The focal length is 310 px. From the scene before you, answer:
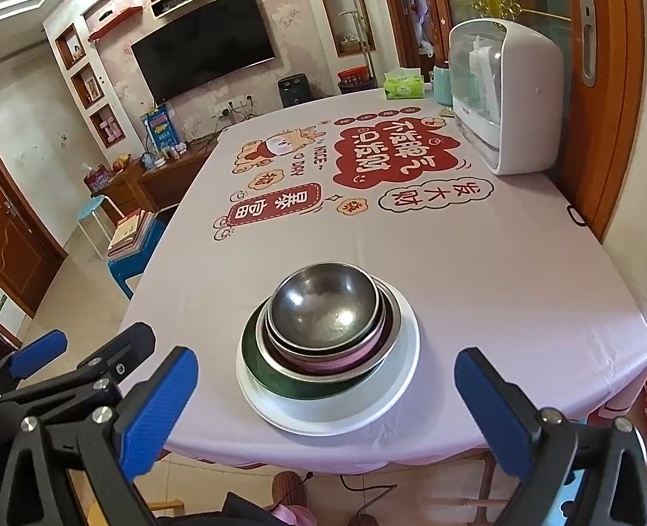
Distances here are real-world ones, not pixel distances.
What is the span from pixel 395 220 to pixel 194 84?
2.34m

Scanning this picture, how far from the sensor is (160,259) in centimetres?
61.4

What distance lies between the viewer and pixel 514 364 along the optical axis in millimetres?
292

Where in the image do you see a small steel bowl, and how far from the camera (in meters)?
[325,306], 0.313 meters

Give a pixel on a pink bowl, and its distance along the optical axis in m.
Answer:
(325, 358), 0.264 m

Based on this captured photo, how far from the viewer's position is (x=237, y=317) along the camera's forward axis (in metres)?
0.45

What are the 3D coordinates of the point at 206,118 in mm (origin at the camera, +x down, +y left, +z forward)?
(-1233, 1007, 2286)

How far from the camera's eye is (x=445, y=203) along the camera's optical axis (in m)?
0.51

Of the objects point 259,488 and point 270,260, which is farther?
point 259,488

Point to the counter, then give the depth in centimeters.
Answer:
(500, 266), 38.8 centimeters

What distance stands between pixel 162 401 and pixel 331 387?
0.757 feet

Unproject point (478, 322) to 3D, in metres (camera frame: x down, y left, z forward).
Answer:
(0.075, -0.193, 0.343)

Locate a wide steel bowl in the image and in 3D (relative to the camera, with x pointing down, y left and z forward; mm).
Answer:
(375, 356), at (86, -48, 273)

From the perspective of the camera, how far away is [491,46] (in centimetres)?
37.1

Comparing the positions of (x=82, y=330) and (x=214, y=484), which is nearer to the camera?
(x=214, y=484)

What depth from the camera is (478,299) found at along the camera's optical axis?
1.195 ft

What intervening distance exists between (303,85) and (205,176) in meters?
1.48

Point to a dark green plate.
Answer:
(255, 361)

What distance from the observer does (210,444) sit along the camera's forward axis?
31.6 centimetres

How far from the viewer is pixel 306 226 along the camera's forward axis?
0.55 meters

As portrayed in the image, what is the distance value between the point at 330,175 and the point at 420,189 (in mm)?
208

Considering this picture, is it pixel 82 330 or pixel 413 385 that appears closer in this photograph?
pixel 413 385
